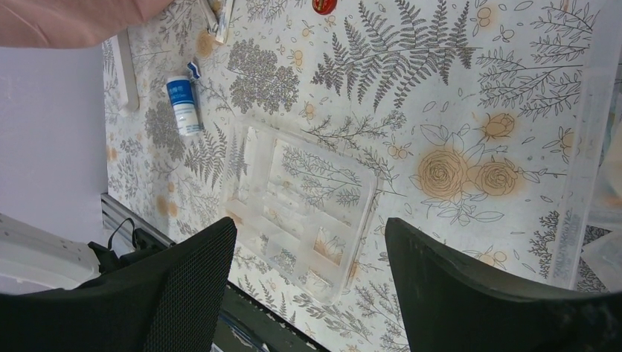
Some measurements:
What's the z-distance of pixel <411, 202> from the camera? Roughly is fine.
290 millimeters.
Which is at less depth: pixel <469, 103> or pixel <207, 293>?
Pixel <207, 293>.
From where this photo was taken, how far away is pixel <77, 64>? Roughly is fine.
680 millimeters.
